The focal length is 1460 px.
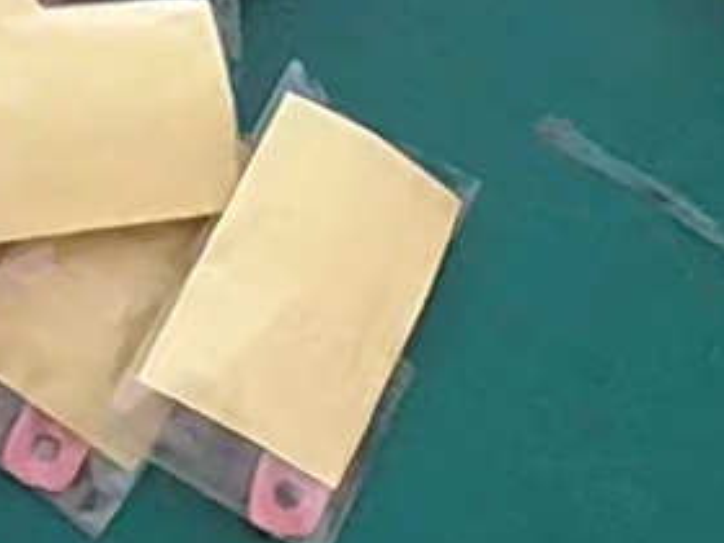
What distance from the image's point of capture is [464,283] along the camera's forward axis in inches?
16.06

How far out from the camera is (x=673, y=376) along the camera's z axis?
40.9cm

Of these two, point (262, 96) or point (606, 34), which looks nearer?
point (262, 96)

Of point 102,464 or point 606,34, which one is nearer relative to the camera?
point 102,464

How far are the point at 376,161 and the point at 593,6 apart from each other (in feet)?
0.34

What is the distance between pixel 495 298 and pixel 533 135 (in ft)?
0.18

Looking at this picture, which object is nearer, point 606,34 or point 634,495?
point 634,495

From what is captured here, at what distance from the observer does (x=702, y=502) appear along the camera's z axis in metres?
0.40

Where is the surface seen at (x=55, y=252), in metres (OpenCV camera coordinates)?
(-0.079, -0.005, 0.371)

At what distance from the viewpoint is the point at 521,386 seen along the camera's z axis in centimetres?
40.1

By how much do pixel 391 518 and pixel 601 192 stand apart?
0.381 ft

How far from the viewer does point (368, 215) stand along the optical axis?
39.8cm

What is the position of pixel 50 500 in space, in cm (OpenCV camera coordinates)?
(-8.2, 6.0, 37.9)

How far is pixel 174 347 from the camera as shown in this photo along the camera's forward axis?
37.1cm

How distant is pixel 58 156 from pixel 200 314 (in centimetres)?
5.5

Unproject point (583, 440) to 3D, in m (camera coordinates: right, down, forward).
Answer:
(0.059, 0.046, 0.399)

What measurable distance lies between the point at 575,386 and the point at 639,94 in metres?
0.10

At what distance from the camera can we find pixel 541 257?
417 mm

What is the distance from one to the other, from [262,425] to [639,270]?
121mm

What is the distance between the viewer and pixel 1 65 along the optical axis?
0.37m

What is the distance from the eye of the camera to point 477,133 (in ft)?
1.42
